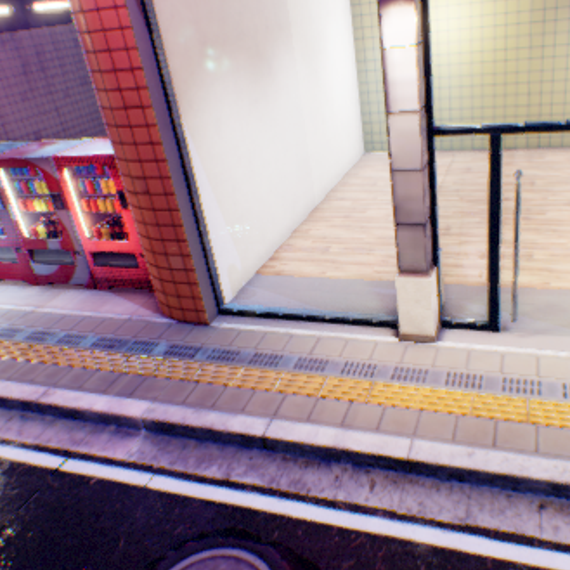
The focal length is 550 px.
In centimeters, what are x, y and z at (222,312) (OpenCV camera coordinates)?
(-78, 35, 739)

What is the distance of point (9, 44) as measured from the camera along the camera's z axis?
9814mm

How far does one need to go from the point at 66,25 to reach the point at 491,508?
36.1ft

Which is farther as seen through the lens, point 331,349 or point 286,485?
point 331,349

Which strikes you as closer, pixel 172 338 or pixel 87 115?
pixel 172 338

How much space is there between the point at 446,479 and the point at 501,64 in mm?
9376

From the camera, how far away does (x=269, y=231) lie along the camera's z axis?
865 centimetres

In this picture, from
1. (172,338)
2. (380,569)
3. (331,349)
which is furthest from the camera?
(172,338)

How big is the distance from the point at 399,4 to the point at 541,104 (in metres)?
7.93

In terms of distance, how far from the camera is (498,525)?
423 centimetres

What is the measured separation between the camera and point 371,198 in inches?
410

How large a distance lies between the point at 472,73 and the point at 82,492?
10459 mm

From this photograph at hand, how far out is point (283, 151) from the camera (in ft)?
29.3

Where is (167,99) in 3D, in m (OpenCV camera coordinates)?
(-1.26, -2.04, 6.13)

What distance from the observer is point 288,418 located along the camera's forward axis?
5438 millimetres

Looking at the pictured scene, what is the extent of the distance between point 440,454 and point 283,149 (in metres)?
5.76

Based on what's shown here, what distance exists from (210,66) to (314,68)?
360cm

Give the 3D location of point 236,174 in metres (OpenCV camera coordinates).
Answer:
(-0.63, -1.53, 7.63)

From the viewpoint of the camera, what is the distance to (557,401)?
196 inches

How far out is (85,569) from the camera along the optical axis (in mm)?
4661

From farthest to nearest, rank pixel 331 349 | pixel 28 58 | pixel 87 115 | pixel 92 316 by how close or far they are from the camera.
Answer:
pixel 87 115 > pixel 28 58 > pixel 92 316 > pixel 331 349

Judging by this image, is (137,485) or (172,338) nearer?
(137,485)

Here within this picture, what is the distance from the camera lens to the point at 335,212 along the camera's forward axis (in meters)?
10.1
